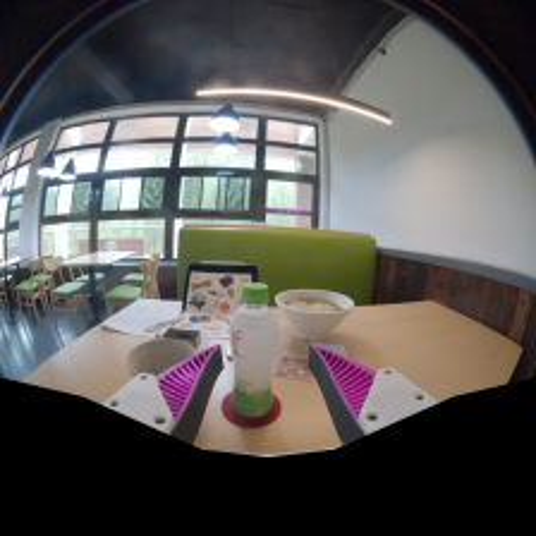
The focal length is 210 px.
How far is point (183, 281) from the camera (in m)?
1.240
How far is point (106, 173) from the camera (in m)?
2.285
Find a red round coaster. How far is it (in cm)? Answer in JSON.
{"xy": [230, 415], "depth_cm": 24.0}
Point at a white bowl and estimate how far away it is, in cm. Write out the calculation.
Position in the image: (305, 324)
Edges: (285, 314), (345, 314)
Span in pixels = 345 − 285 = 60 px
Physical span ≈ 13.5 cm
Depth = focal length × physical span / span in pixels = 210 × 13.5 / 60 = 47.2 cm
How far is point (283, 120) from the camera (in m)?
2.886
